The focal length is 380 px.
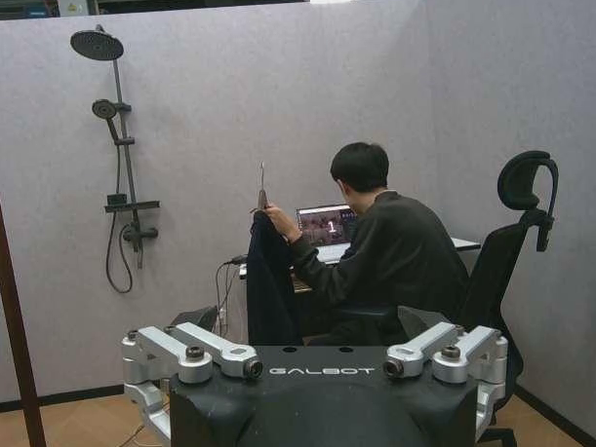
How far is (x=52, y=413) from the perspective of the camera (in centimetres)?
213.8

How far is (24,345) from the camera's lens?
1405mm

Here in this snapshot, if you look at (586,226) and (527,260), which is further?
(527,260)

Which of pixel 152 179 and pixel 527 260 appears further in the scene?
pixel 152 179

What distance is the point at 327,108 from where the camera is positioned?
7.560 ft

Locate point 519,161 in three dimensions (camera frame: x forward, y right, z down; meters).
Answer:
(1.039, 0.599, -0.169)

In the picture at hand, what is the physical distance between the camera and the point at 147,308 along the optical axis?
2.261 m

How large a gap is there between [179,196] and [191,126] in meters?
0.417

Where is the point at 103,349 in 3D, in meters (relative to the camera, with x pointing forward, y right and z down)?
(2.247, -1.164, 0.755)

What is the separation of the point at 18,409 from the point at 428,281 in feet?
8.060

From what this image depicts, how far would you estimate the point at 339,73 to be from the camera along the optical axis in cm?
229.8

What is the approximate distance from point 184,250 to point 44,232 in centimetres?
80.7

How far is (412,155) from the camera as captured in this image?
238.5 cm

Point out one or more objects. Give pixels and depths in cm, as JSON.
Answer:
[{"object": "garment", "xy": [270, 286], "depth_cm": 101.9}]

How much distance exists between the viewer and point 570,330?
1.524 m

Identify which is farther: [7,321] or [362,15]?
[362,15]

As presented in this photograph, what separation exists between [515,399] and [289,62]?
2.162 m

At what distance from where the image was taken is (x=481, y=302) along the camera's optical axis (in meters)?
1.098
